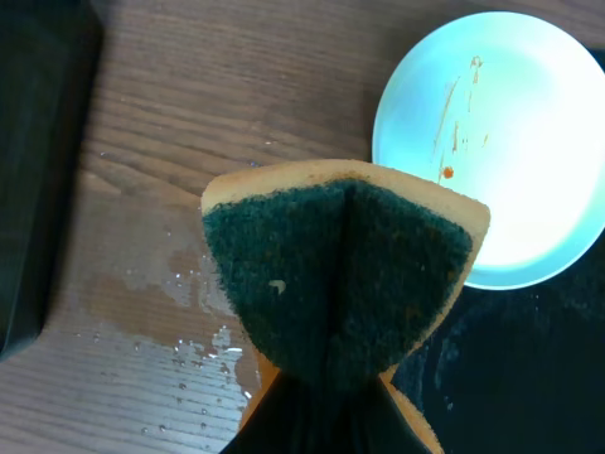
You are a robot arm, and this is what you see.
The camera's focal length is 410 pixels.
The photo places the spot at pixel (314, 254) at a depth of 0.07 meters.
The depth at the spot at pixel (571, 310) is 0.29 meters.
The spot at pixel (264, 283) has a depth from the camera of 0.07 meters.
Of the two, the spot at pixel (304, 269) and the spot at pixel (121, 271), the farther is the spot at pixel (121, 271).
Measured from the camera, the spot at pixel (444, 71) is 0.30 meters away.
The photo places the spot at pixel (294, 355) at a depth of 0.07 meters.
